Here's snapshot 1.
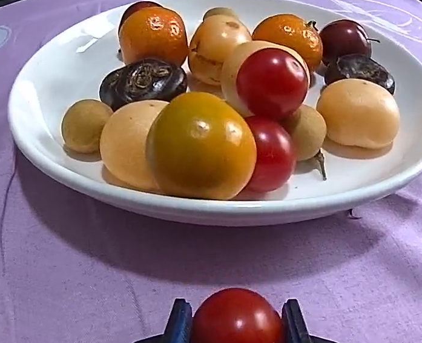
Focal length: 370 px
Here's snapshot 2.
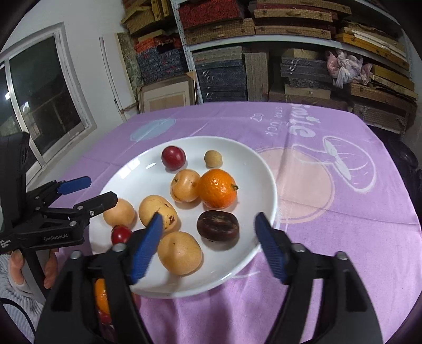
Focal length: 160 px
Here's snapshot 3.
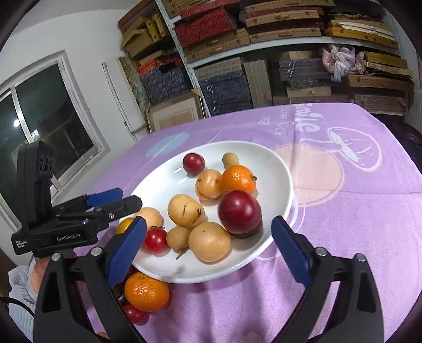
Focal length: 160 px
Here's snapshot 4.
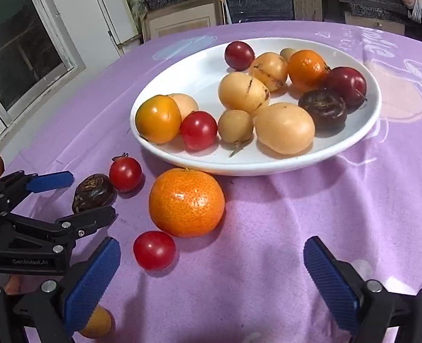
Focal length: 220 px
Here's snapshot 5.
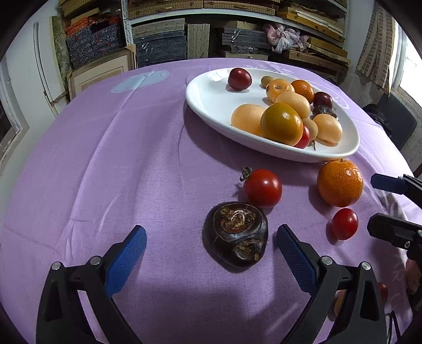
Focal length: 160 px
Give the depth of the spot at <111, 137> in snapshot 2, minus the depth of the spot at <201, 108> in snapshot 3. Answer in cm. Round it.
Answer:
-72cm
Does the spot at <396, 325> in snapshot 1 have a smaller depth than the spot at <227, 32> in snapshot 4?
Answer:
yes
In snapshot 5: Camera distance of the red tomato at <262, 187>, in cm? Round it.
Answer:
11cm
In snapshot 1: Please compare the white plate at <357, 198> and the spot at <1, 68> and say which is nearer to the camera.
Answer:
the white plate at <357, 198>
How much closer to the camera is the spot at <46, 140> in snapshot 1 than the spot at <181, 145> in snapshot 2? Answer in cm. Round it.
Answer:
12cm
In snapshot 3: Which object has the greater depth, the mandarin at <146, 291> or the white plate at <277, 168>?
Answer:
the white plate
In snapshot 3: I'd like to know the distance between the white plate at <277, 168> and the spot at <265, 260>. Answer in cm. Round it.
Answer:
12cm
